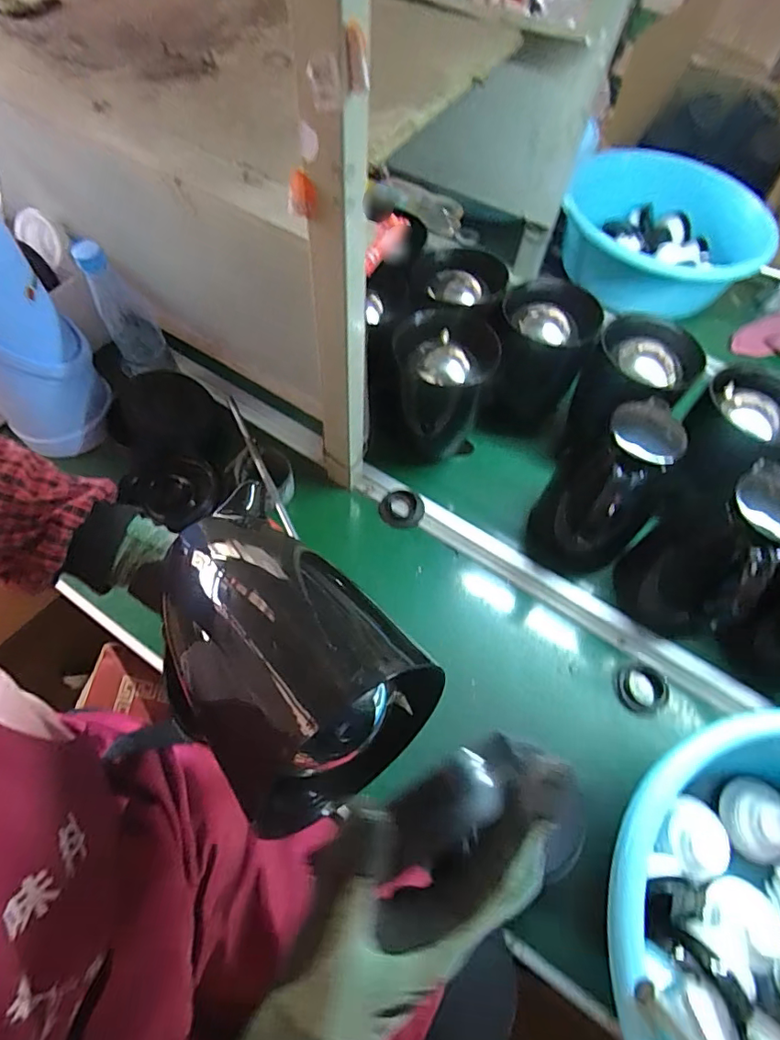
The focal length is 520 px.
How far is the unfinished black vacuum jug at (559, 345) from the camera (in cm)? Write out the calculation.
Edge pixels: (580, 289), (512, 421)
Physical size ≈ 21.5 cm
Size in the image = sqrt((580 - 512)^2 + (421 - 289)^2) = 148 px
Distance = focal length * physical size / size in the image = 520 * 21.5 / 148 = 75.5 cm
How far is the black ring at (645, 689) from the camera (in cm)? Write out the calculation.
Edge pixels: (614, 689), (669, 689)
Physical size ≈ 6.5 cm
Size in the image = 669 - 614 = 55 px
Distance = focal length * physical size / size in the image = 520 * 6.5 / 55 = 61.5 cm
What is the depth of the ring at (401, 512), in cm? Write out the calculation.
Edge pixels: (377, 509), (425, 509)
Physical size ≈ 6.6 cm
Size in the image = 425 - 377 = 48 px
Distance = focal length * physical size / size in the image = 520 * 6.6 / 48 = 71.5 cm
